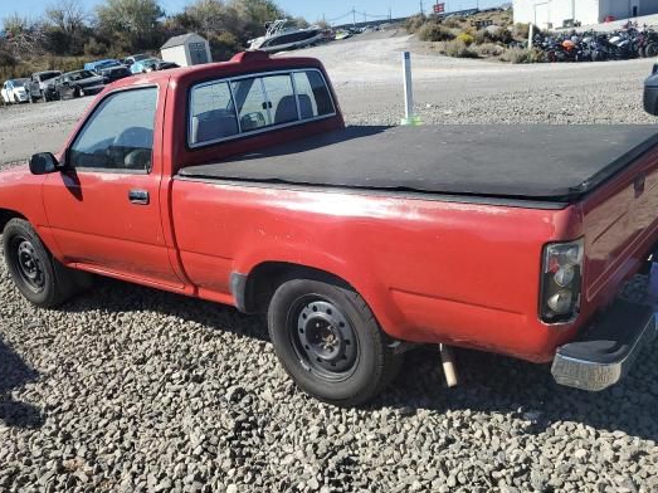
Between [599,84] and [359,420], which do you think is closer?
[359,420]

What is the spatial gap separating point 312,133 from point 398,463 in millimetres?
2724

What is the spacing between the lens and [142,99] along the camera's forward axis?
4172 mm

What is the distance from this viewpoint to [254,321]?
15.1 feet

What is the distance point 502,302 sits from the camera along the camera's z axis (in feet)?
8.57

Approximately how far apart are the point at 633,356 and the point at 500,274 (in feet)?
2.21

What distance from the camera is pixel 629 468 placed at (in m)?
2.82

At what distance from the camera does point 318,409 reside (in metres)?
3.53

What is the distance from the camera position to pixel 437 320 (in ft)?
9.37

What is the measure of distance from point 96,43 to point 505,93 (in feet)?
180

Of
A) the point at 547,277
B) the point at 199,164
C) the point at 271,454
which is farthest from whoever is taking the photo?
the point at 199,164

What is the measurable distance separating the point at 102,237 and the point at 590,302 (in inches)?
124

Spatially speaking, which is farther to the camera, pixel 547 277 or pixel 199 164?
pixel 199 164

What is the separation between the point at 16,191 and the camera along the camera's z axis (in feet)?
16.4

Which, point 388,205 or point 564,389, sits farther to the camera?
point 564,389

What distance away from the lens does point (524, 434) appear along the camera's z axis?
3.13 m

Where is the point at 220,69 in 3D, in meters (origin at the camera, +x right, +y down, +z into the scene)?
(-0.72, -1.17, 4.26)

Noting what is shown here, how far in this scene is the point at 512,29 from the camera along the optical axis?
4418 cm

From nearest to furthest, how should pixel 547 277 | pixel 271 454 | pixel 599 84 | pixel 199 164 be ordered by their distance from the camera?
1. pixel 547 277
2. pixel 271 454
3. pixel 199 164
4. pixel 599 84

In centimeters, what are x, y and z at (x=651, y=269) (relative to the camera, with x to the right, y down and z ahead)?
(169, 12, 338)

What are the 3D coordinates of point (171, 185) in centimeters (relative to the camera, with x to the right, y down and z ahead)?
(-93, -36, 378)

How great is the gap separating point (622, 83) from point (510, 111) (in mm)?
5470

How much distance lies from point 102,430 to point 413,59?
105 ft
